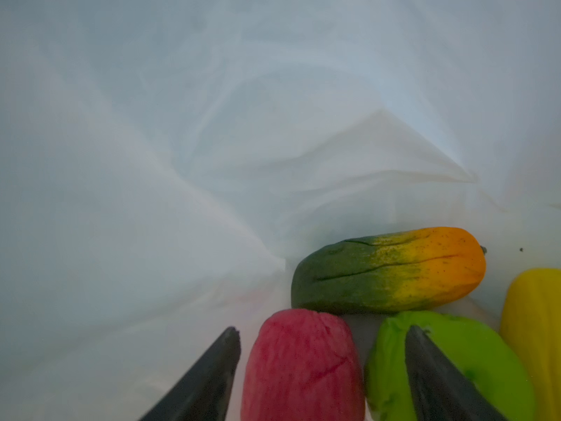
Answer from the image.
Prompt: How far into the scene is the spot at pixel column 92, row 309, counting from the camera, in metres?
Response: Approx. 0.265 m.

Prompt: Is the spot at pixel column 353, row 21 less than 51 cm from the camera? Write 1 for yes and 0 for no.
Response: 1

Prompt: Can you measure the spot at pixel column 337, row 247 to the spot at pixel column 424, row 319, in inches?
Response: Approx. 2.4 in.

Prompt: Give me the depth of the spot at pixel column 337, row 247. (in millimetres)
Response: Approx. 149 mm.

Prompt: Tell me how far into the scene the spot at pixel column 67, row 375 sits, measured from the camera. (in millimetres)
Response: Approx. 239 mm.

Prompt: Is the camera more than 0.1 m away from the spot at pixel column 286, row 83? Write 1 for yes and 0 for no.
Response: 1

